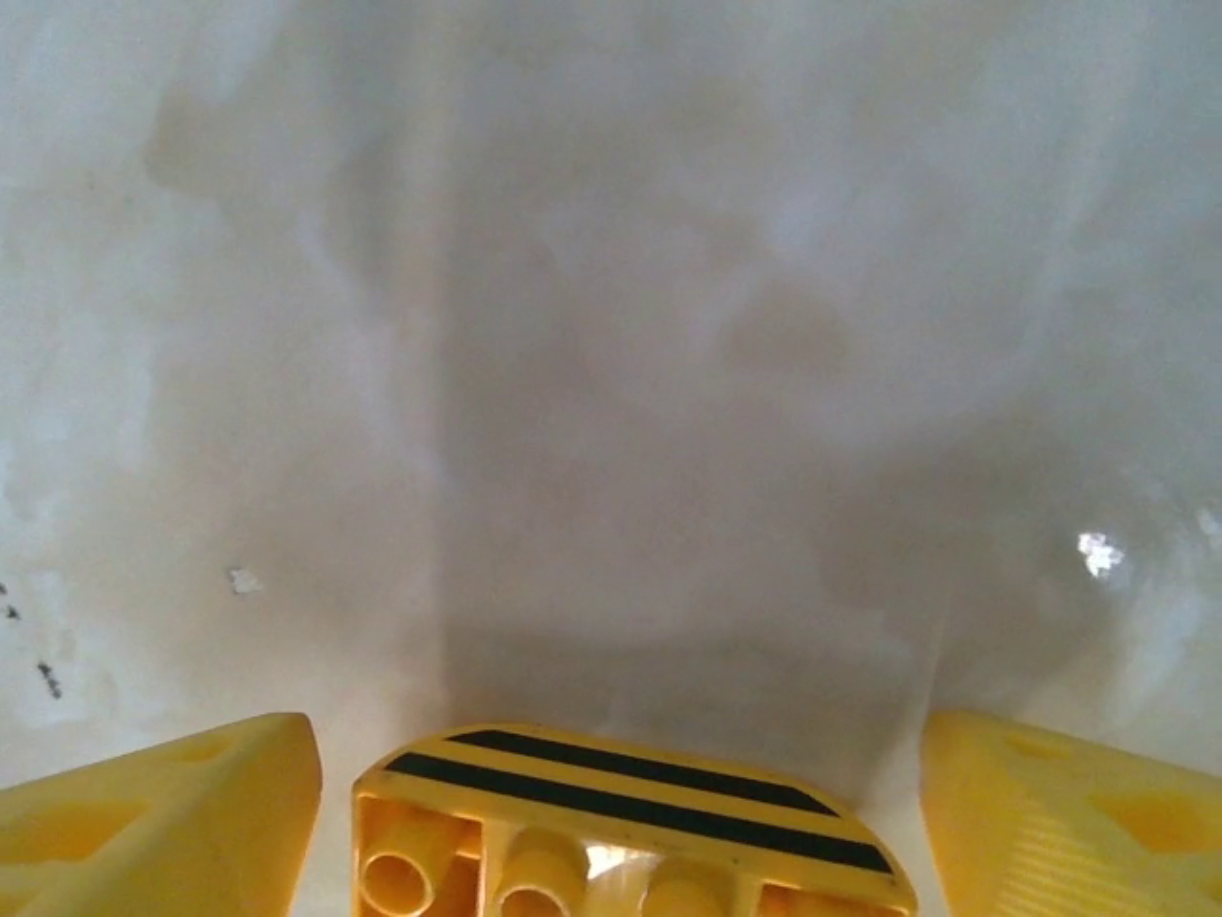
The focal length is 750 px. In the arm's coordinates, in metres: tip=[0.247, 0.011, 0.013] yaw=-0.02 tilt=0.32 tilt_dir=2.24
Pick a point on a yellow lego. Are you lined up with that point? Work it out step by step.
Yellow lego: pixel (482, 820)
Where the gripper would land: (616, 750)
Error right in the picture ≈ -0.012 m
Error up in the picture ≈ -0.001 m
Picture right, in the arm's axes = (cos(yaw), sin(yaw)) = (cos(-0.02), sin(-0.02)) = (1.000, -0.020)
Picture up, in the arm's axes = (-sin(yaw), cos(yaw)) = (0.020, 1.000)
Move = error right × picture right + error up × picture up = -0.012 × (1.000, -0.020) + (-0.001) × (0.020, 1.000) = (-0.012, -0.001) m
Goal = tip + move = (0.247, 0.011) + (-0.012, -0.001) = (0.235, 0.010) m
Distance to move = √((-0.012)² + (-0.001)²) = 0.012 m
Lined up (within 0.02 m)? 0.012 < 0.02, so yes
